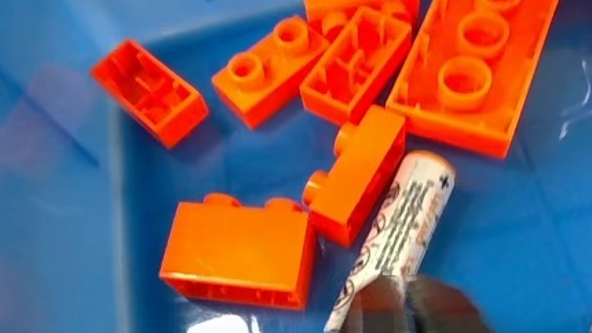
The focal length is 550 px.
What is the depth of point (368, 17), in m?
0.151
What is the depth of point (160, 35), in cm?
17.0
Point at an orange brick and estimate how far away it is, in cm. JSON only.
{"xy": [463, 81], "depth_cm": 14.5}
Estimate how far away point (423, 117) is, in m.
0.140
